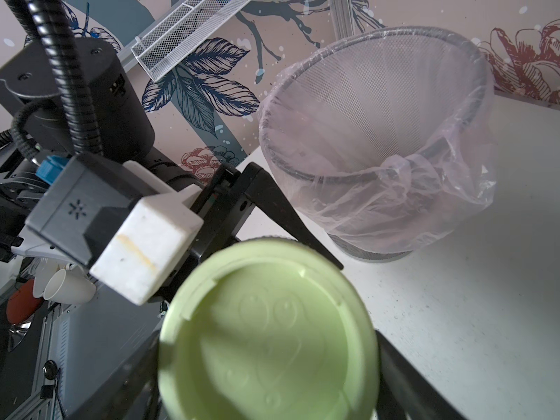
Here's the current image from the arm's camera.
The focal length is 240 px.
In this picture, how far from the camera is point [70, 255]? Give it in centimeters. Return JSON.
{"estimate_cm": 7.5}
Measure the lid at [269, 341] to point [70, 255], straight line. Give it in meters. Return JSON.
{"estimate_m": 0.078}
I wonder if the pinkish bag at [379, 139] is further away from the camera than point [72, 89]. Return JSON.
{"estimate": true}
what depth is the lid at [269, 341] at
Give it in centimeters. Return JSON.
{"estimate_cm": 9.5}
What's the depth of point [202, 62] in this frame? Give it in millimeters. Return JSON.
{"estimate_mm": 597}
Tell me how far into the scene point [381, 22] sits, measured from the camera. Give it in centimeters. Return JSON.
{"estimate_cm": 66.1}
